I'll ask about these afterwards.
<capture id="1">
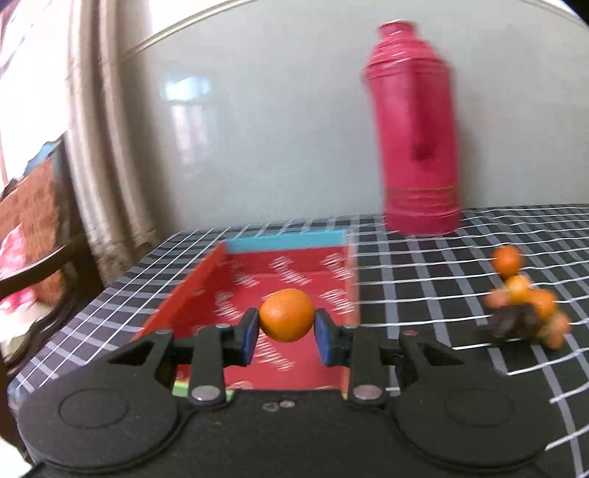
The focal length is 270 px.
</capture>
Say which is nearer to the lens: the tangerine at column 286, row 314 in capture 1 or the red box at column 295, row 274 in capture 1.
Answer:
tangerine
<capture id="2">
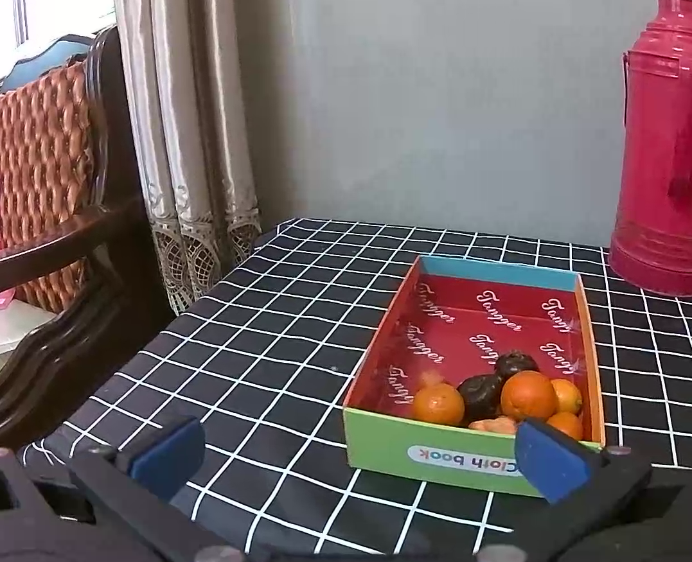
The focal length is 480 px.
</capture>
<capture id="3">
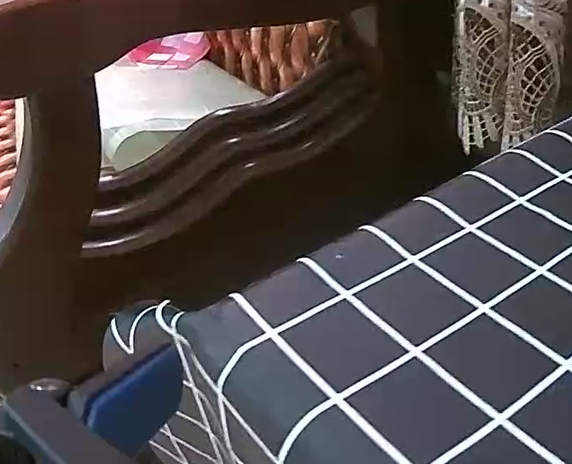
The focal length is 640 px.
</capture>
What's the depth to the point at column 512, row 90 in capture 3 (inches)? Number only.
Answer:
22.5
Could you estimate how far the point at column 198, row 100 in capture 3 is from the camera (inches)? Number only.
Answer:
28.7
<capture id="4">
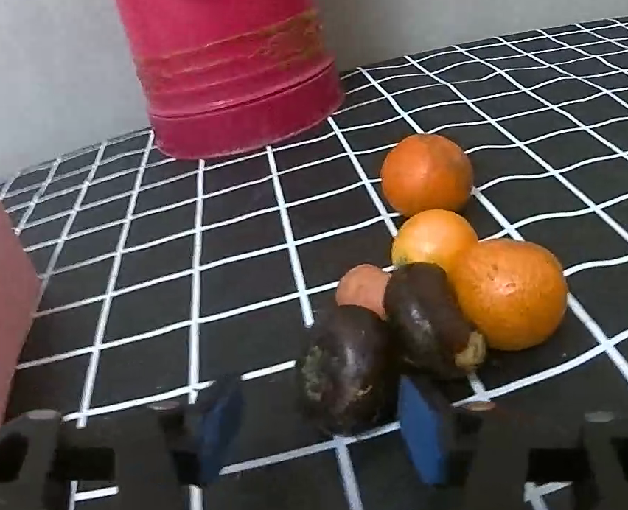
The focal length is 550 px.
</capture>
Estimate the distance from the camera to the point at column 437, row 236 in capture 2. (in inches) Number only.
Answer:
26.8
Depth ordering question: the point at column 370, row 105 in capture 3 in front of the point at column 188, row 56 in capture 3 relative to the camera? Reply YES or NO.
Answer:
YES
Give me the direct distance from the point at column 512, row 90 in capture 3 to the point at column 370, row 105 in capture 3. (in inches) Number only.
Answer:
6.8
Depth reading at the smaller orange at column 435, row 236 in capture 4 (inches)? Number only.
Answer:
7.2
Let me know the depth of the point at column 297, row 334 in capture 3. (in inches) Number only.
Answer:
10.4
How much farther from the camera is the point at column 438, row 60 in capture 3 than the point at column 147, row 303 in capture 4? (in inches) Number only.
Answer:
17.3
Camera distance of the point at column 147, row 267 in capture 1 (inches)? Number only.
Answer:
18.6
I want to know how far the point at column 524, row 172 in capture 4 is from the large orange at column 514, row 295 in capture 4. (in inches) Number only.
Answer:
5.2
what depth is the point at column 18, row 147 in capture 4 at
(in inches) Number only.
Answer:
18.4
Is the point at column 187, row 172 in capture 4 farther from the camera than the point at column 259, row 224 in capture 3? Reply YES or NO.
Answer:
NO
